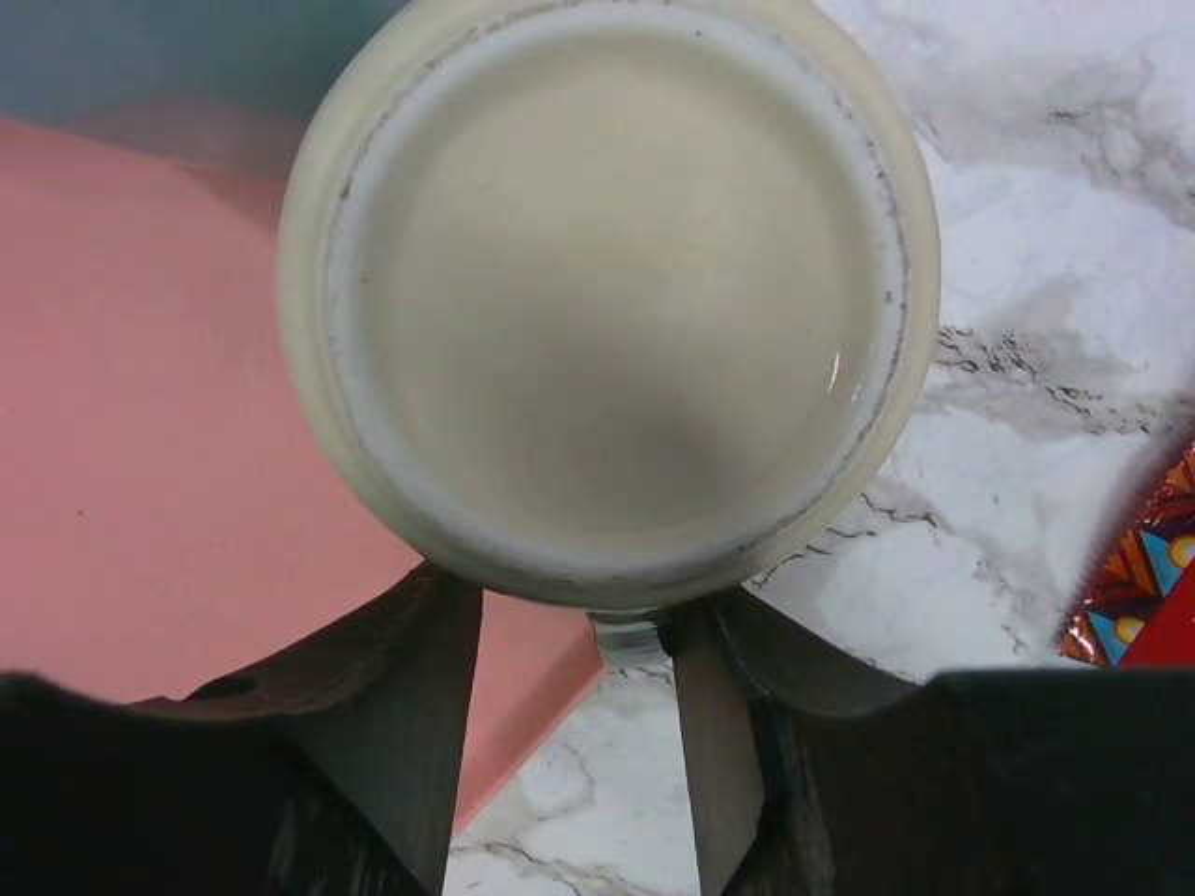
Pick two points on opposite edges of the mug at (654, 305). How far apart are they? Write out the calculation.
Actual size ≈ 7.8 cm
Endpoints: (281, 305), (936, 305)
Size in pixels = 936 − 281 = 655 px
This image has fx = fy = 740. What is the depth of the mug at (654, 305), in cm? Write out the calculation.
Depth = focal length × actual size / size in pixels = 740 × 7.8 / 655 = 8.8 cm
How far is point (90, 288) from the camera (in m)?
0.16
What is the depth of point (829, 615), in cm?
20.3
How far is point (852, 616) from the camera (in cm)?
20.4
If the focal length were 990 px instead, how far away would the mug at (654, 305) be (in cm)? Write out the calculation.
Depth = focal length × actual size / size in pixels = 990 × 7.8 / 655 = 11.8 cm
